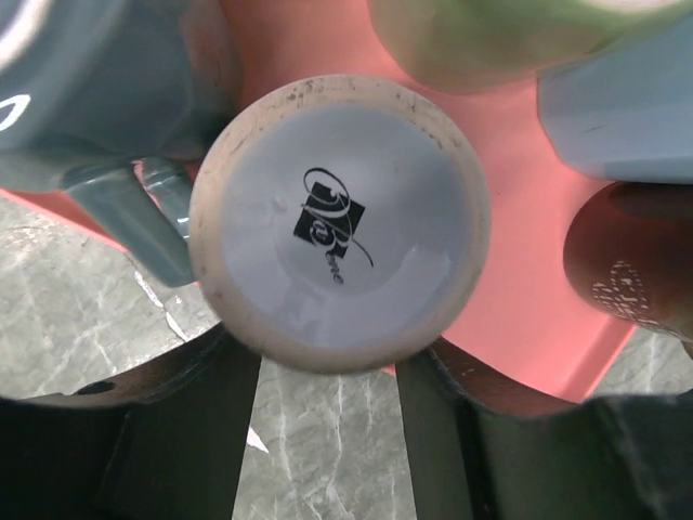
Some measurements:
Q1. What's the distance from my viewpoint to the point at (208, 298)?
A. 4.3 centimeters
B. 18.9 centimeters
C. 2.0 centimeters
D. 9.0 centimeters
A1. D.

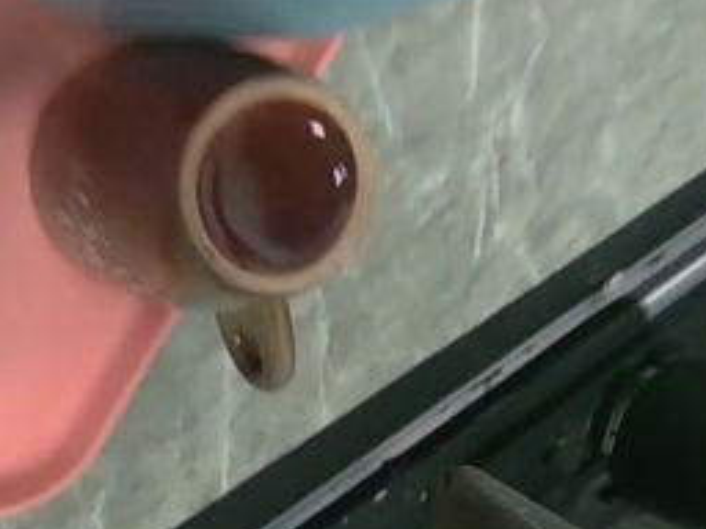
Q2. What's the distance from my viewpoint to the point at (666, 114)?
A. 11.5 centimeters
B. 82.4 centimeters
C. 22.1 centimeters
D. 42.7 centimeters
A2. D.

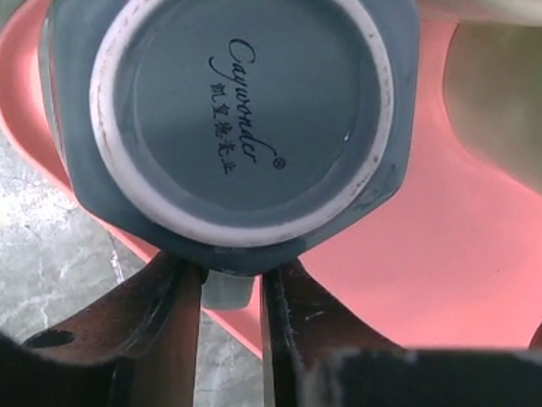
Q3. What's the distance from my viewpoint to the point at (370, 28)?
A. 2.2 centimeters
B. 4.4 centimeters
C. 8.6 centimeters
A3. C.

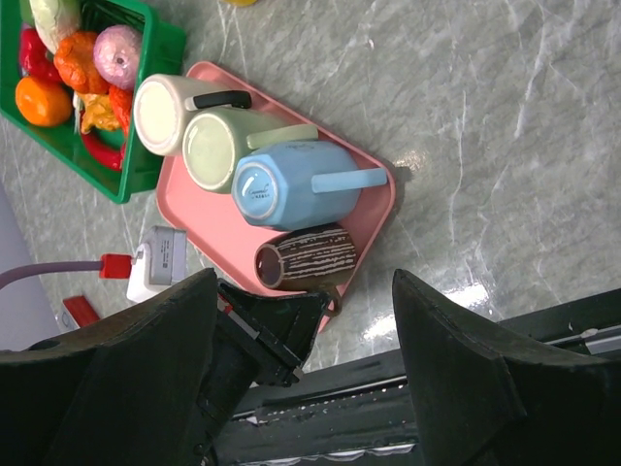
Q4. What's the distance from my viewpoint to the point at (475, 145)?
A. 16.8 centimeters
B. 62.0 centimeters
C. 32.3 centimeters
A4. C.

